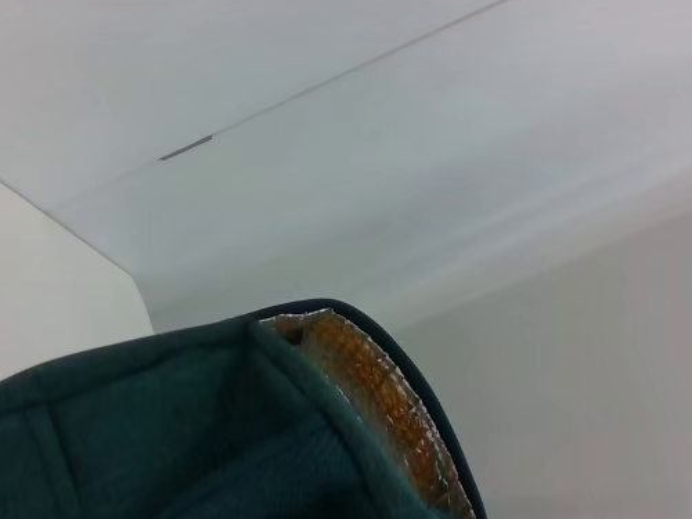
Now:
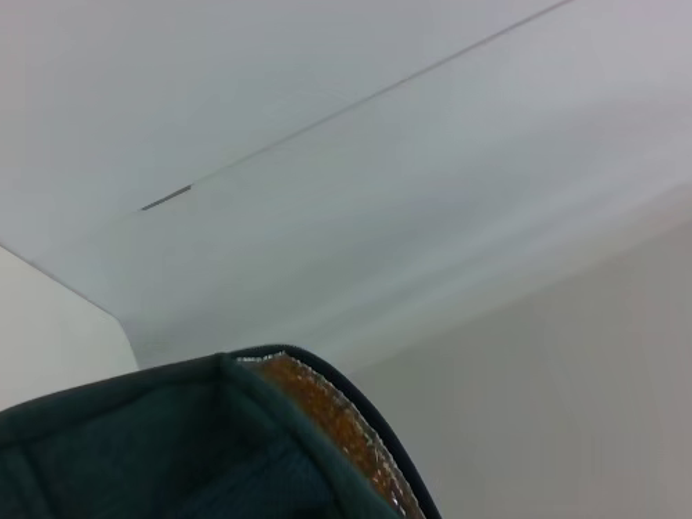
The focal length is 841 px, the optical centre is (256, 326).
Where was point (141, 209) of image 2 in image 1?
[160, 159]
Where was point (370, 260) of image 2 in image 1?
[392, 224]
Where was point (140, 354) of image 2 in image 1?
[154, 314]
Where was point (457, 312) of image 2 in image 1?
[477, 281]
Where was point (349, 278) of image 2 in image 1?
[370, 242]
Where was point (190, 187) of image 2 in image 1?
[211, 137]
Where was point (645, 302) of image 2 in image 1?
[671, 277]
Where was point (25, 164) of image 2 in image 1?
[41, 104]
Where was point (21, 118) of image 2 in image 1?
[37, 54]
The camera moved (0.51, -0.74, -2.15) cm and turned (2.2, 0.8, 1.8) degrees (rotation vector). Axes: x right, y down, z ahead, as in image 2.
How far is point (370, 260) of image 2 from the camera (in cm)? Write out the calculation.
In image 1: (392, 224)
Lens distortion: small
Corrected for the turn = (392, 224) rotated by (-2.2, -0.8, -1.8) degrees = (377, 253)
Parallax in x = 377 - 370 = 7 px, too small to triangulate
Depth by eye: about 97.1 cm
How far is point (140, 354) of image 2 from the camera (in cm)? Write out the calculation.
In image 1: (154, 314)
Lens distortion: small
Corrected for the turn = (154, 314) rotated by (-2.2, -0.8, -1.8) degrees = (142, 350)
Parallax in y = 350 - 354 = -4 px, too small to triangulate
Depth by eye: about 100.3 cm
